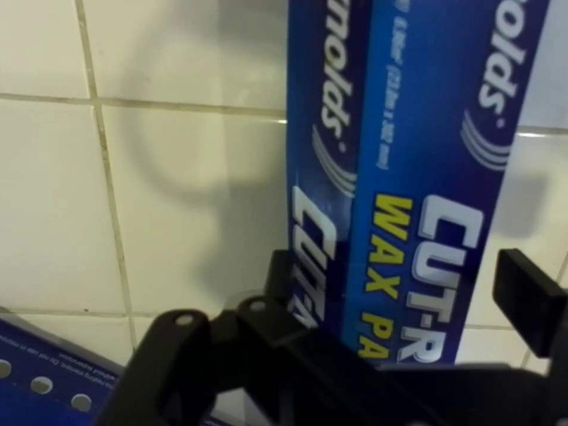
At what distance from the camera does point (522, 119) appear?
0.175 metres or so.
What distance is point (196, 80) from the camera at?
Roughly 0.177 metres from the viewpoint.
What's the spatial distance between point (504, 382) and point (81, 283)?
My estimate is 0.201 metres.
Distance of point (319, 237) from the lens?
I'd estimate 0.142 metres.
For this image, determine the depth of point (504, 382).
Roughly 0.088 metres.
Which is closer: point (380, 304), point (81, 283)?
The nearer one is point (380, 304).
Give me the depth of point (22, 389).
Point (22, 389) sits about 0.216 metres away.
